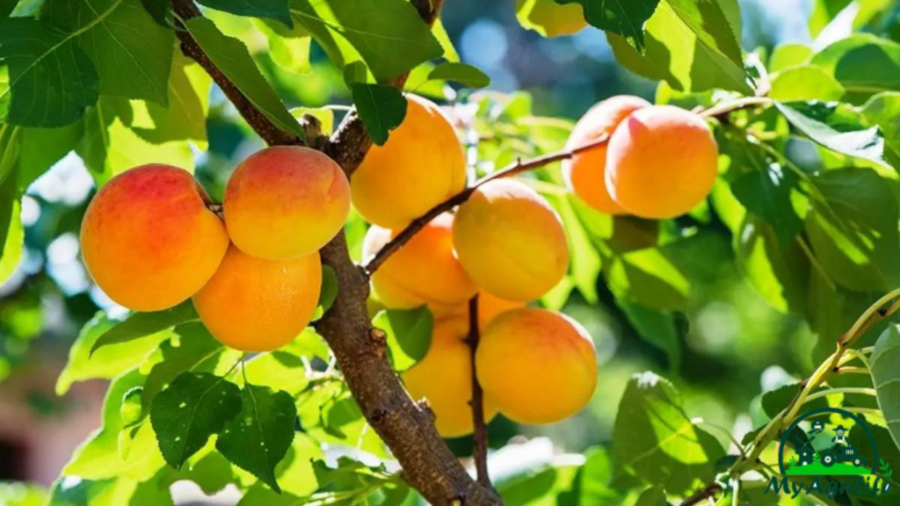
Looking at the picture, what's the actual width of the apricot near [151, 238]? Measure in cm. Reply in plain English. The width of the apricot near [151, 238] is 5.0cm.
How far is it from the dark green leaf near [242, 72] over to the apricot near [151, 238]? Measure in cm. Reply in plain English. Measured point to point, the dark green leaf near [242, 72] and the apricot near [151, 238] are 6.5cm apart.
